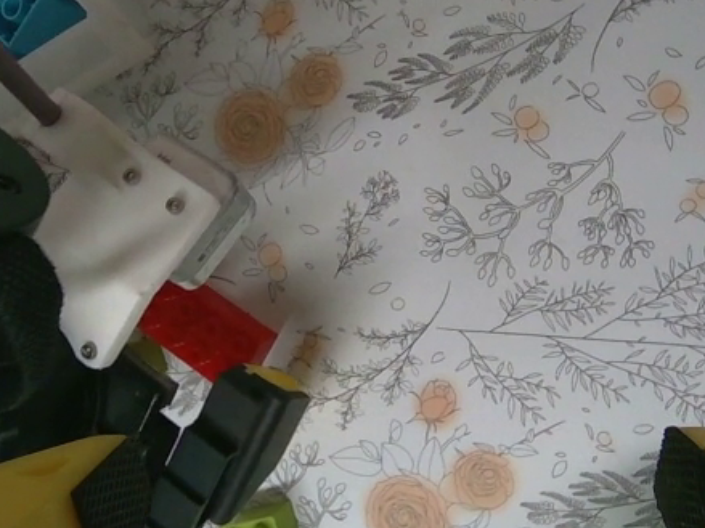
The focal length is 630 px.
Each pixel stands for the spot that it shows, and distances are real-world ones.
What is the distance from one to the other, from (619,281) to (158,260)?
185mm

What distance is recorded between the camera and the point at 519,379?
0.909 ft

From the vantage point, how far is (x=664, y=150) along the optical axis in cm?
25.3

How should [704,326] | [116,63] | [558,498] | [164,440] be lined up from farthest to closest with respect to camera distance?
[116,63]
[558,498]
[704,326]
[164,440]

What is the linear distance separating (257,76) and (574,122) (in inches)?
6.14

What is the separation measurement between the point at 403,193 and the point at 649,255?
0.364 ft

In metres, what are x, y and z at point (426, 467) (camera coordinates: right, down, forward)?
(0.034, 0.093, 0.293)

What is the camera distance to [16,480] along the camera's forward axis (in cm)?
8.0

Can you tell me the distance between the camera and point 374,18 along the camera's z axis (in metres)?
0.29

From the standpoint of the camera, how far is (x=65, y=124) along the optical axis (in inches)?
8.25

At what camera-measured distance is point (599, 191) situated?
0.860ft

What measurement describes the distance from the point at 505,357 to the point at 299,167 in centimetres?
13.2

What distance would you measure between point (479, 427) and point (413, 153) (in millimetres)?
128

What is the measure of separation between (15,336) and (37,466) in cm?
7.2

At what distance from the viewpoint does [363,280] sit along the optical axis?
299 millimetres

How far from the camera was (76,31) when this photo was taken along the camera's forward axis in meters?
0.29

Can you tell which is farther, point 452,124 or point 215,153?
point 215,153

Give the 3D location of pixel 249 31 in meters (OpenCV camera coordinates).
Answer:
(-0.052, -0.118, 0.314)

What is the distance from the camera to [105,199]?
8.11 inches

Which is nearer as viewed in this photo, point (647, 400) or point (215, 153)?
point (647, 400)

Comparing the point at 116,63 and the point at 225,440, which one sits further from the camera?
the point at 116,63

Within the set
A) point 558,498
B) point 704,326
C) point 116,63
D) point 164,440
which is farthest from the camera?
point 116,63

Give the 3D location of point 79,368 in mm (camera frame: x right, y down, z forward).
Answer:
(-88, 34, 212)
